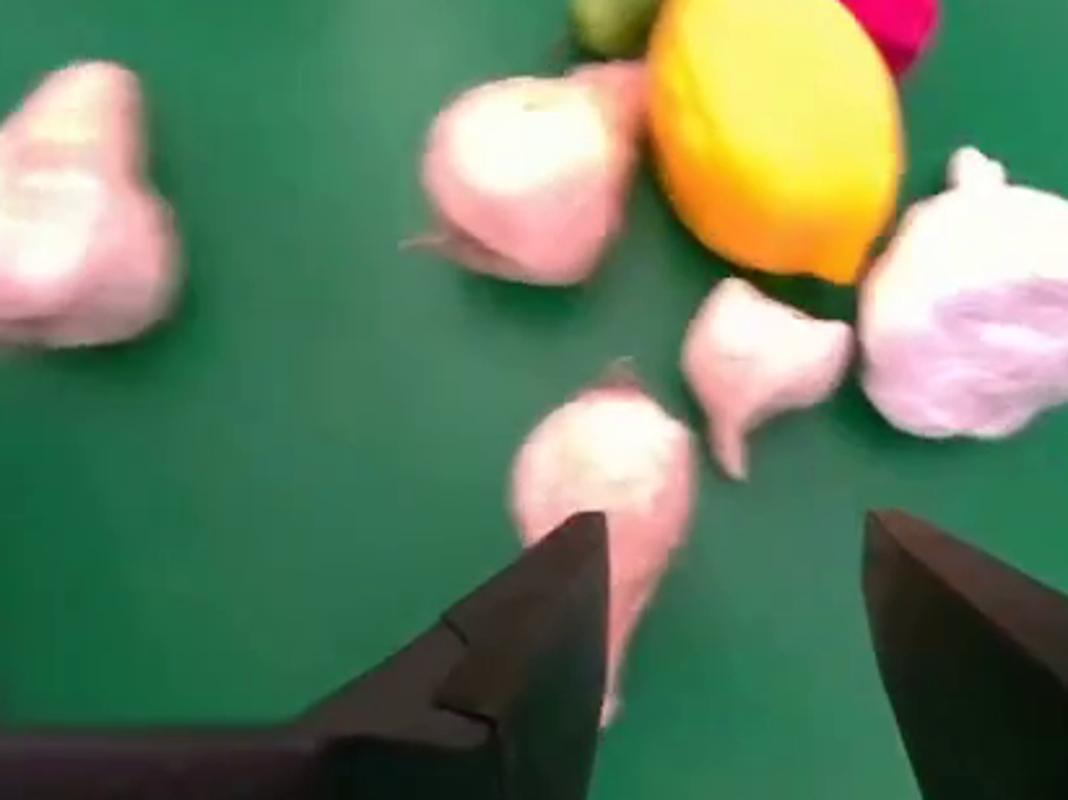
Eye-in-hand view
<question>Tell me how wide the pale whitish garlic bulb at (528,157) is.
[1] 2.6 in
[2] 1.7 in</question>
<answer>2</answer>
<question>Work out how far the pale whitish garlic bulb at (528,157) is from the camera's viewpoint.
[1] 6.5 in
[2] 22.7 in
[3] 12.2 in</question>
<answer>1</answer>
